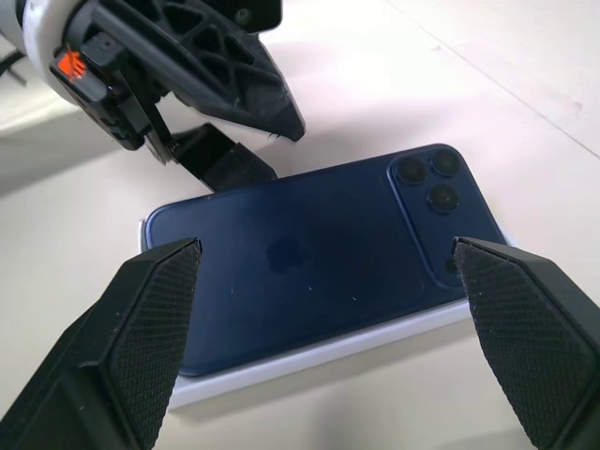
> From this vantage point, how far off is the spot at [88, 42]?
roughly 4.8 inches
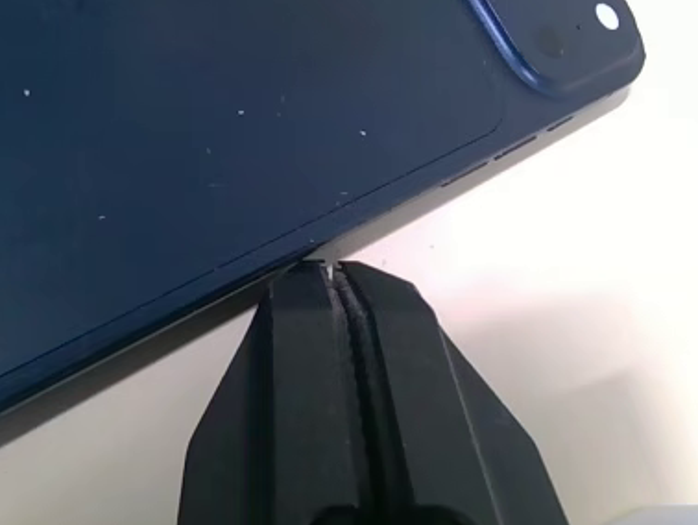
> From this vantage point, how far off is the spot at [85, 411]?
roughly 3.4 inches
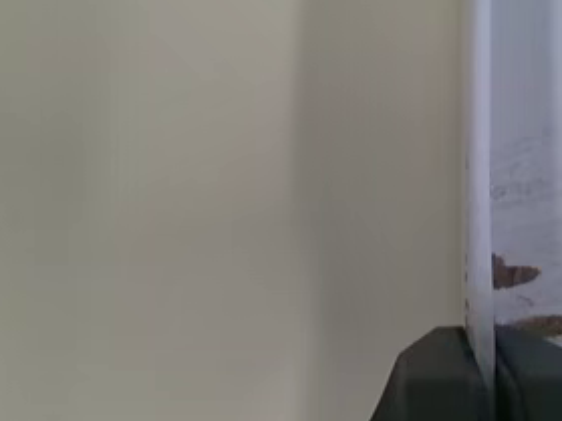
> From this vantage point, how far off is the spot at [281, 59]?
roughly 4.6 inches
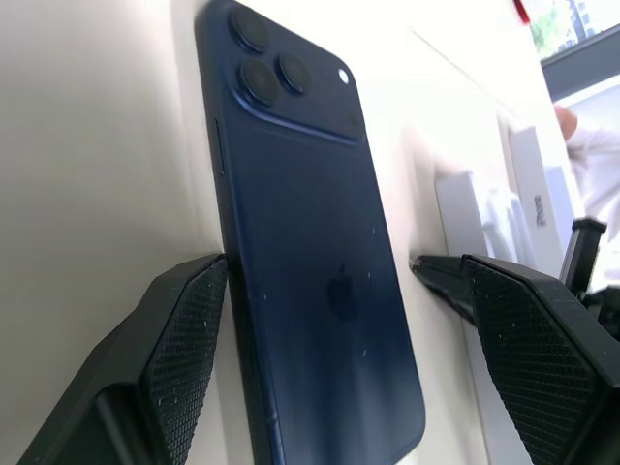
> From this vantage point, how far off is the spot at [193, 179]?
roughly 4.1 inches
